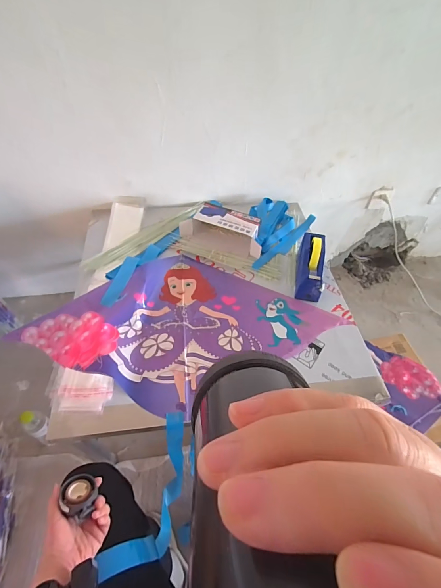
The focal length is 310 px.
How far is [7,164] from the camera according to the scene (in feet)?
3.327

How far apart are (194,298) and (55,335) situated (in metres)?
0.372

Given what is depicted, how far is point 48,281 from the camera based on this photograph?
1317mm

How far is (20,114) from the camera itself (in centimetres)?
92.5

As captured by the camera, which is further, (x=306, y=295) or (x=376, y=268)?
(x=376, y=268)

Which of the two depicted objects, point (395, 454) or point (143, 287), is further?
point (143, 287)

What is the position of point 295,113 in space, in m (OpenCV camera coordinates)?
(0.238, -0.571, 0.981)

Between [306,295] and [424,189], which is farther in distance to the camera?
[424,189]

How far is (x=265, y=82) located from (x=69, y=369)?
950 millimetres

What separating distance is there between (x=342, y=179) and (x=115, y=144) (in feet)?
2.707

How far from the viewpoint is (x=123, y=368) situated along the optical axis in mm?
738

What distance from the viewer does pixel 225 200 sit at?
3.889 ft

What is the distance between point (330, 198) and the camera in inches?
49.03

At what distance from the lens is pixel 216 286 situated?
0.929 metres

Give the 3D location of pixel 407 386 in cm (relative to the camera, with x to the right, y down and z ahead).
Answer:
(64.8, 32.1, 107.4)

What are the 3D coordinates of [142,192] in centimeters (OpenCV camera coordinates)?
(-27.6, -35.8, 109.3)

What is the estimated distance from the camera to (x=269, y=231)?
107.5 centimetres

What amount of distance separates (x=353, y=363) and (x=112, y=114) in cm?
98.1

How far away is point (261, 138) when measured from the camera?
1.033m

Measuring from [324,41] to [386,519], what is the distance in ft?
3.568

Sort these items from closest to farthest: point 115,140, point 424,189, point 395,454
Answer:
1. point 395,454
2. point 115,140
3. point 424,189

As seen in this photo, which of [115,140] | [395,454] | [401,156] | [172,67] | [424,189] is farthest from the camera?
[424,189]

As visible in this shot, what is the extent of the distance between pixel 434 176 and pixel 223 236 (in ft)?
2.960
